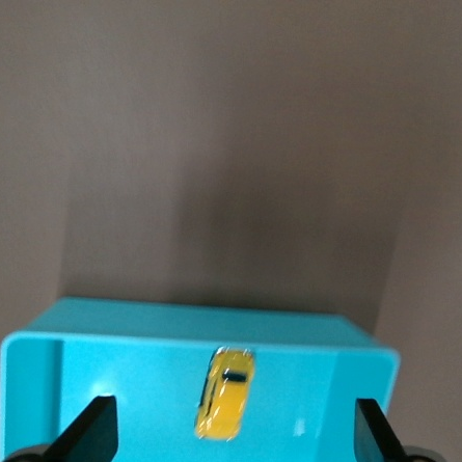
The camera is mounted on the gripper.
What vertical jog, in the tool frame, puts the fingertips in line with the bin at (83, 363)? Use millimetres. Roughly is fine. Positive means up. -67
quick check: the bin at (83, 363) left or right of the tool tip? left
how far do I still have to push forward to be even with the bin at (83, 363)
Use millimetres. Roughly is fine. 228
